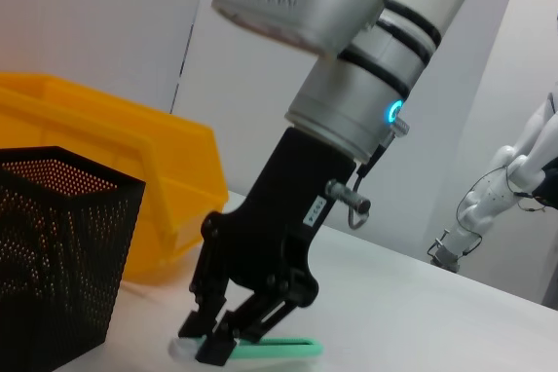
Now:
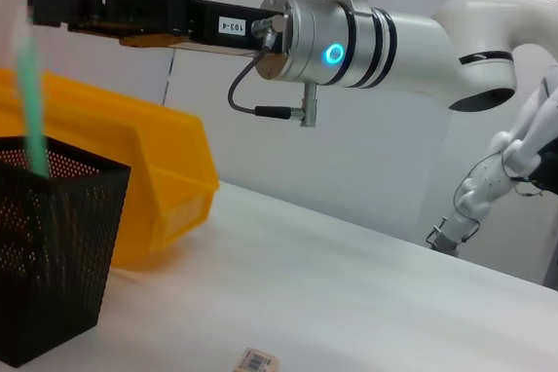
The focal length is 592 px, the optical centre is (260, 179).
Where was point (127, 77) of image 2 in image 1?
[137, 83]
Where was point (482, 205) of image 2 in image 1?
[485, 220]
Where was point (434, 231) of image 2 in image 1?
[436, 243]
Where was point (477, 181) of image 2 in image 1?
[480, 195]
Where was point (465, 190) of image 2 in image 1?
[468, 203]
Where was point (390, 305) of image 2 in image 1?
[398, 326]
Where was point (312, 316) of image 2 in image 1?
[320, 336]
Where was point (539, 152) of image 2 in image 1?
[543, 168]
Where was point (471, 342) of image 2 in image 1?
[481, 367]
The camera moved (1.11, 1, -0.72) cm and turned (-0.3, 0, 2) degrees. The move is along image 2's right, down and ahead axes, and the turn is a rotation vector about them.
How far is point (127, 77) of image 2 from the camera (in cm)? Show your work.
Same point in image 1: (137, 83)
Lens distortion: small
With the camera's turn undone = (137, 83) rotated by (0.3, 0, -2) degrees = (134, 84)
Disparity in x = 134 - 127 = 7 px, too small to triangulate
Estimated depth ≈ 78.7 cm
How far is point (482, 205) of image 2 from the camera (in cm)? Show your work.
Same point in image 1: (485, 220)
Lens distortion: small
With the camera's turn undone = (485, 220) rotated by (0.3, 0, -2) degrees = (486, 209)
Disparity in x = 486 - 482 = 4 px, too small to triangulate
Estimated depth ≈ 195.3 cm
